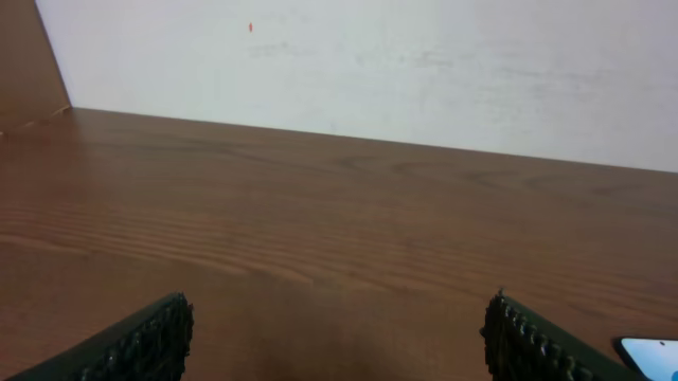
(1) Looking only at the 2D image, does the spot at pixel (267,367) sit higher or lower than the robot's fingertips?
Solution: The spot at pixel (267,367) is lower in the 2D image.
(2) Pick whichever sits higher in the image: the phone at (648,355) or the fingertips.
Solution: In the image, the fingertips appear higher than the phone at (648,355).
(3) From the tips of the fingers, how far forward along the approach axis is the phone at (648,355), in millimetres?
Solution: Roughly 116 millimetres ahead of the tips.
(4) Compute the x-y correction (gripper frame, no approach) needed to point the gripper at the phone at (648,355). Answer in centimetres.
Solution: Move the gripper 24.4 centimetres to the right and 16.4 centimetres down.
